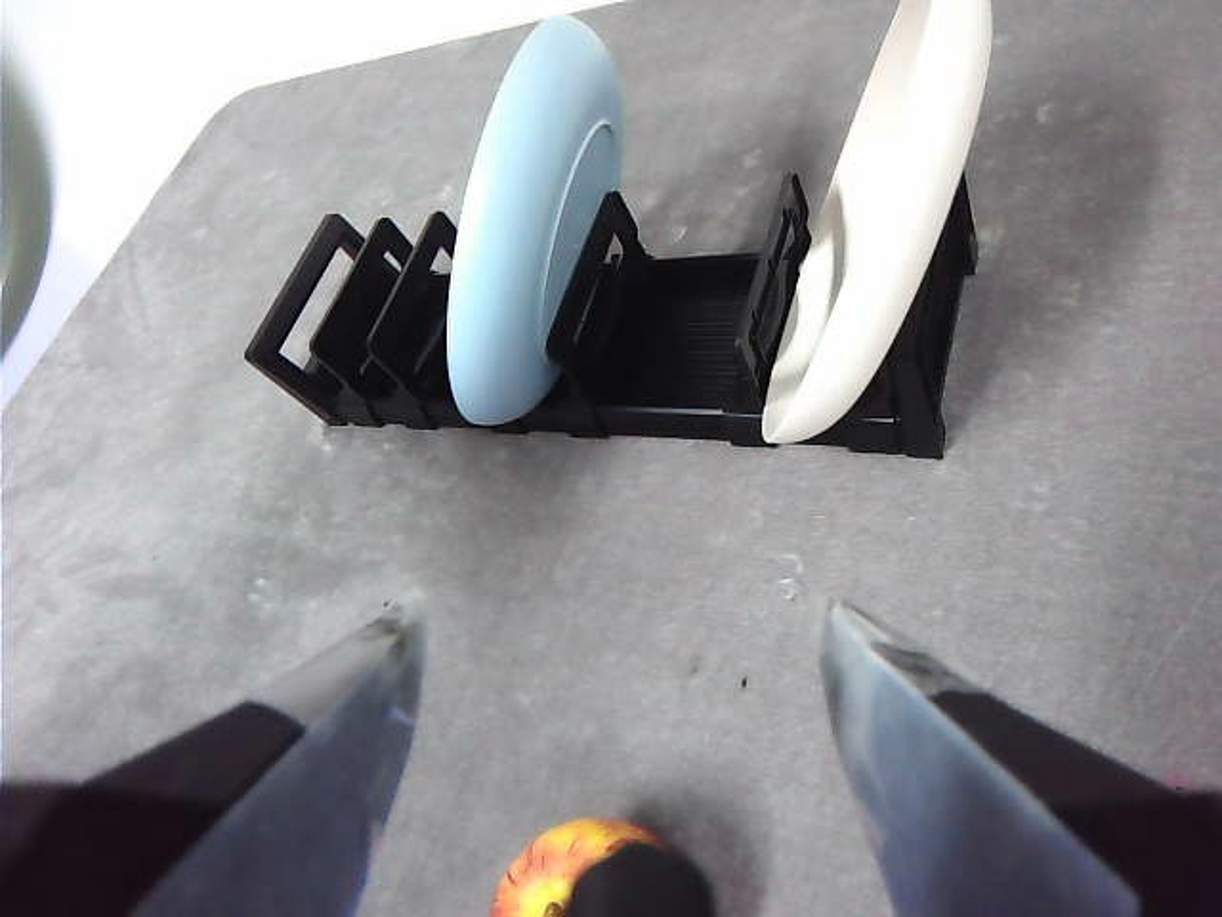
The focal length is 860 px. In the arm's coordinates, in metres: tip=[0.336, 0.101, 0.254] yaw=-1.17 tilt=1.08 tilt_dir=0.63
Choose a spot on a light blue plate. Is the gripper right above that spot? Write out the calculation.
Light blue plate: pixel (545, 167)
Where the gripper would land: (872, 913)
Offset right in the image ≈ -0.062 m
Offset up in the image ≈ 0.243 m
Image right, in the arm's axes = (cos(yaw), sin(yaw)) = (cos(-1.17), sin(-1.17)) = (0.390, -0.921)
Image up, in the arm's axes = (-sin(yaw), cos(yaw)) = (0.921, 0.390)
Move = offset right · image right + offset up · image up = -0.062 · (0.390, -0.921) + 0.243 · (0.921, 0.390) = (0.200, 0.152) m
Goal = tip + move = (0.336, 0.101) + (0.200, 0.152) = (0.536, 0.253) m
Distance to move = √(0.200² + 0.152²) = 0.251 m
Lined up (within 0.02 m)? 0.251 ≥ 0.02, so no
